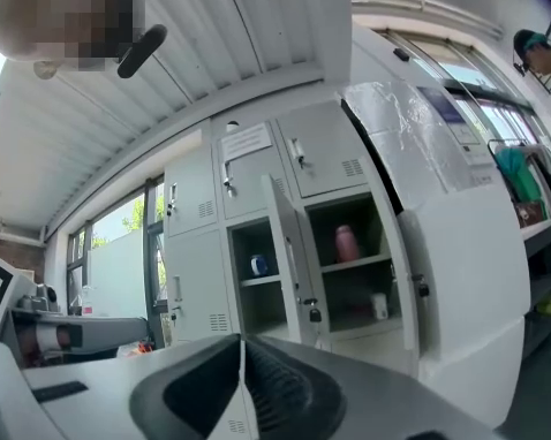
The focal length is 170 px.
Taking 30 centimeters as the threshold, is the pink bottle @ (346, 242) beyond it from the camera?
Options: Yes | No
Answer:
Yes
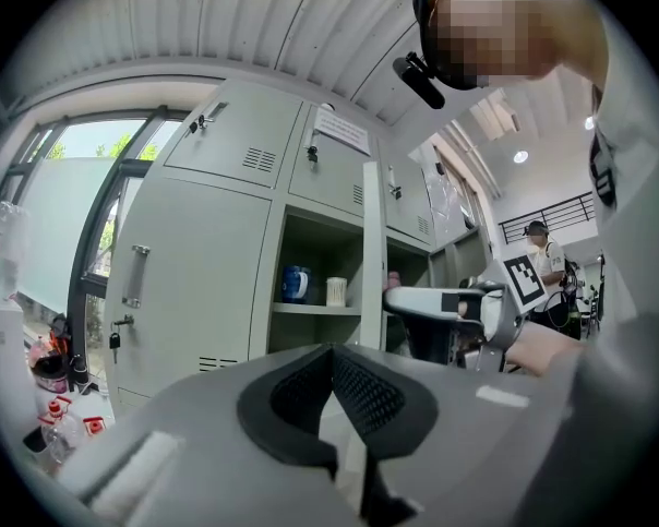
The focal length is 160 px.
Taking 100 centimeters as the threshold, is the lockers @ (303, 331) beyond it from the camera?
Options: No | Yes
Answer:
No
